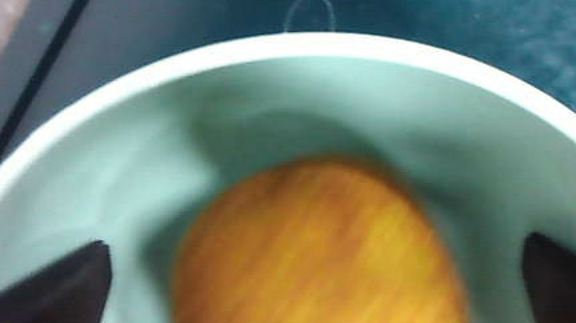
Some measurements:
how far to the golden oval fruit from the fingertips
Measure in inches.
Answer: 0.6 inches
